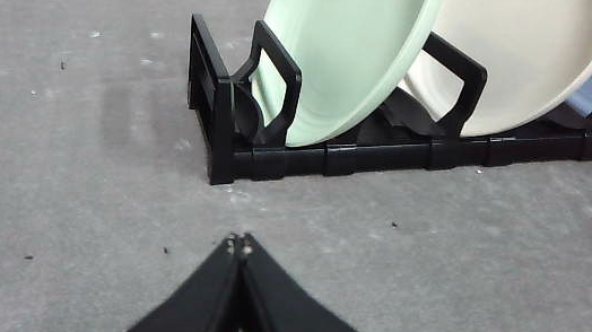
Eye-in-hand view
To bring the tool in line with the plate rack seen at [218, 131], nudge it left.
Measured along the approach axis, the fingertips are short of the plate rack seen at [218, 131] by twenty-one centimetres.
